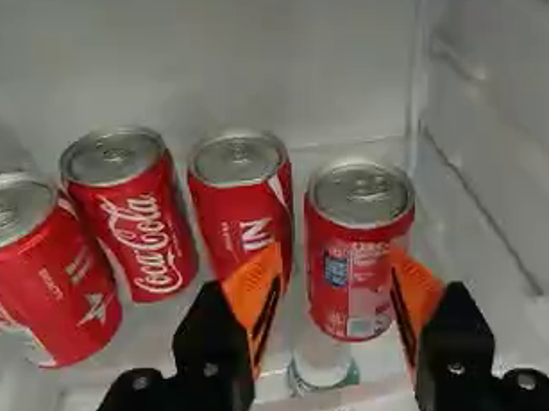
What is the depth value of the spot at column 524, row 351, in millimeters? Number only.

264

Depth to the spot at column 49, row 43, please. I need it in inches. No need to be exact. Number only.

14

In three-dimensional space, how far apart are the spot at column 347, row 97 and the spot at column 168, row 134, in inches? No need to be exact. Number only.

7

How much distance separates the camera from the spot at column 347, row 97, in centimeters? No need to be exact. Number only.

41

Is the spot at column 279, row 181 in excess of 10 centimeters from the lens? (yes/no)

Yes.

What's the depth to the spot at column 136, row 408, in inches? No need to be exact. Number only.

5

